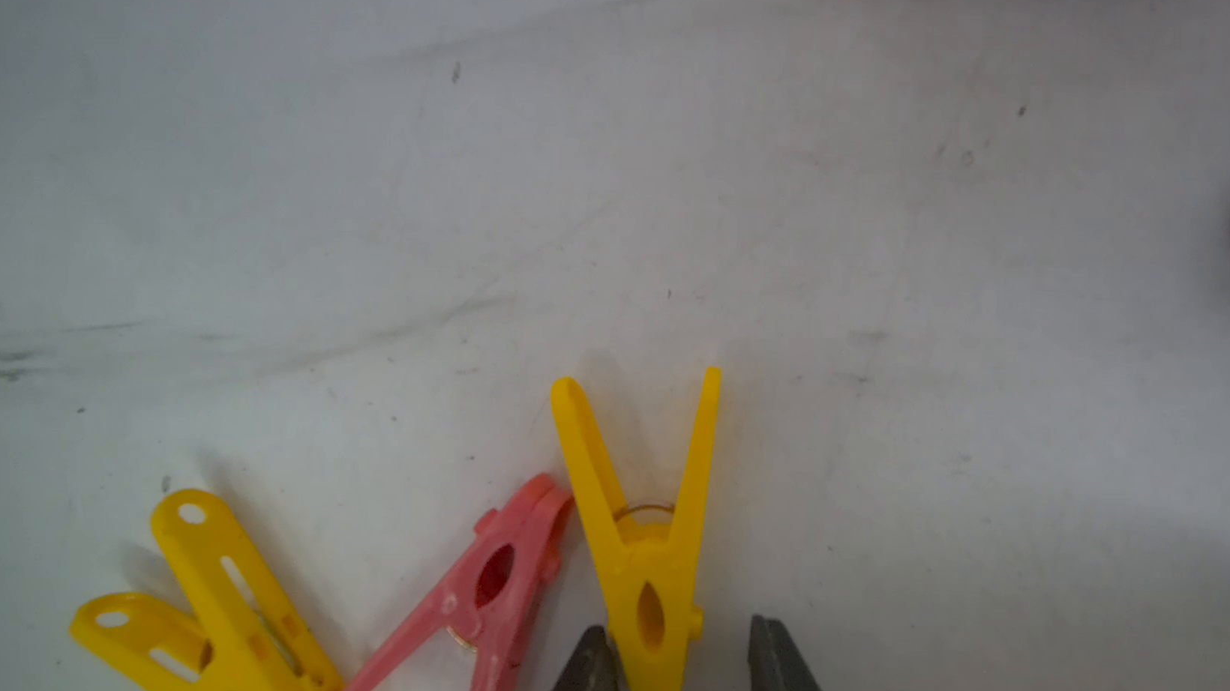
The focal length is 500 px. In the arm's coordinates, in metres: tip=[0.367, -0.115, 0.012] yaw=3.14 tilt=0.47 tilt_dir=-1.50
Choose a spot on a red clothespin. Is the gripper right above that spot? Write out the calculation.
Red clothespin: pixel (483, 601)
Where the gripper would land: (665, 642)
Offset right in the image ≈ -0.031 m
Offset up in the image ≈ 0.010 m
Image right, in the arm's axes = (cos(yaw), sin(yaw)) = (cos(3.14), sin(3.14)) = (-1.000, 0.002)
Image up, in the arm's axes = (-sin(yaw), cos(yaw)) = (-0.002, -1.000)
Move = offset right · image right + offset up · image up = -0.031 · (-1.000, 0.002) + 0.010 · (-0.002, -1.000) = (0.031, -0.010) m
New position = tip + move = (0.367, -0.115) + (0.031, -0.010) = (0.398, -0.125) m
Length of the move = √(0.031² + (-0.010)²) = 0.033 m
Lined up (within 0.02 m)? 0.033 ≥ 0.02, so no
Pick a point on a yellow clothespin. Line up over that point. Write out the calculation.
Yellow clothespin: pixel (238, 666)
Where the gripper would land: (665, 642)
Offset right in the image ≈ -0.076 m
Offset up in the image ≈ -0.001 m
Image right, in the arm's axes = (cos(yaw), sin(yaw)) = (cos(3.14), sin(3.14)) = (-1.000, 0.002)
Image up, in the arm's axes = (-sin(yaw), cos(yaw)) = (-0.002, -1.000)
Move = offset right · image right + offset up · image up = -0.076 · (-1.000, 0.002) + (-0.001) · (-0.002, -1.000) = (0.076, 0.001) m
New position = tip + move = (0.367, -0.115) + (0.076, 0.001) = (0.443, -0.114) m
Length of the move = √(0.076² + 0.001²) = 0.076 m
Lined up already (within 0.02 m)? 0.076 ≥ 0.02, so no
